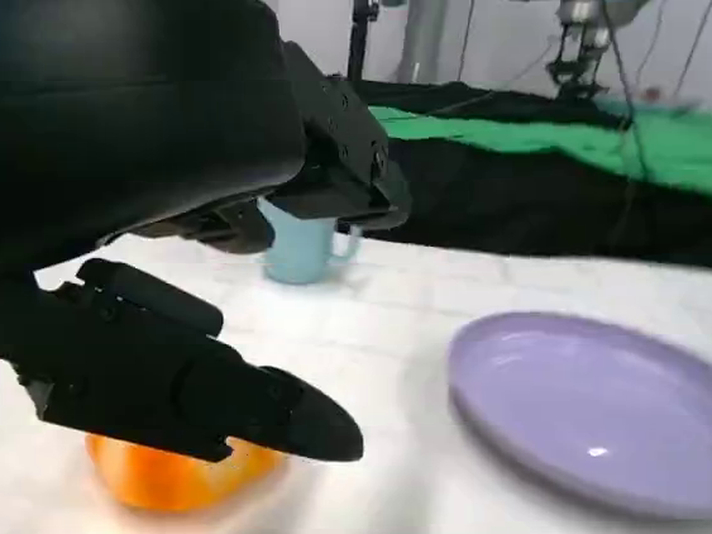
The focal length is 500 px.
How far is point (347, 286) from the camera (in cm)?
50.7
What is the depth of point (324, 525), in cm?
24.6
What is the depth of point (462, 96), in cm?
109.2
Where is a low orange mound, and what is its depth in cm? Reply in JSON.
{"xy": [146, 477], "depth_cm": 23.7}
